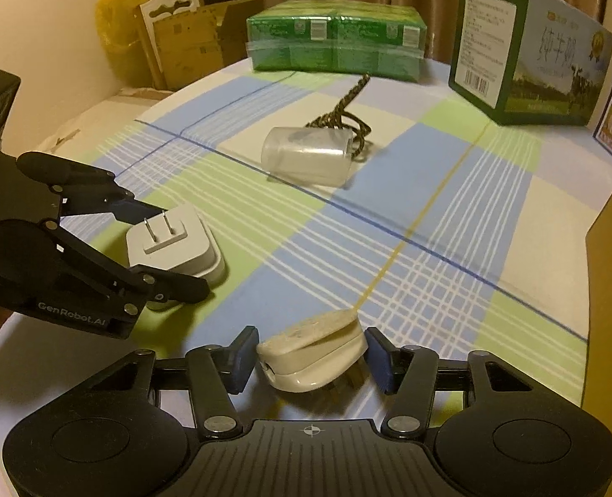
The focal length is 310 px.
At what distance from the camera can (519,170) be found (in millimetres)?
272

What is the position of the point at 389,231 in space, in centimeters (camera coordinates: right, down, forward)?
(6.1, -1.3, 22.5)

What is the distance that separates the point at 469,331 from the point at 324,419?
0.102m

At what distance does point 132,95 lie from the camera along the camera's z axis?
47.24 inches

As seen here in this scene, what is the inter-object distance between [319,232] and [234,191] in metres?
0.087

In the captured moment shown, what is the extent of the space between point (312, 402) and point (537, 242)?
21.7cm

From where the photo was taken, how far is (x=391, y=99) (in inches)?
14.48

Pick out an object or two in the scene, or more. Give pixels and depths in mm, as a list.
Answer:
- worn cream plug adapter [312, 355]: 114 mm

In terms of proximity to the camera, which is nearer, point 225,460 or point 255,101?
point 225,460

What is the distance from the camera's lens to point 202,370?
0.266 feet

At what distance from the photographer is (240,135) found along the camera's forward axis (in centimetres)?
32.3

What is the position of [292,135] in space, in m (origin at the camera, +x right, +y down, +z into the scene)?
(-0.012, -0.097, 0.260)

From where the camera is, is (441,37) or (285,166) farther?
(441,37)

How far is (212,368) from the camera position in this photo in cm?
8.2

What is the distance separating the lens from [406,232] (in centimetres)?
22.4

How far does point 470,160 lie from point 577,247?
5.50 inches

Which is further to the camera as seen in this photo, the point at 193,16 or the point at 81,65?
the point at 81,65

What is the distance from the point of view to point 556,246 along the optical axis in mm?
207
